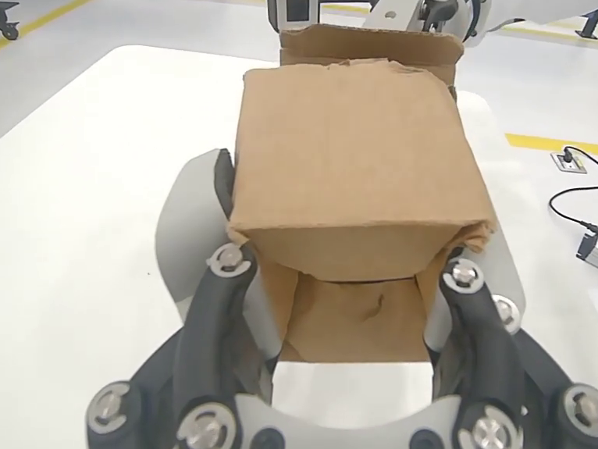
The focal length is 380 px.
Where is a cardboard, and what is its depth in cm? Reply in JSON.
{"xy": [358, 179], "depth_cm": 10.2}
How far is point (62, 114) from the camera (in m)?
0.424
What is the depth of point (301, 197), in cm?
9.8
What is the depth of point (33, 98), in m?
1.511
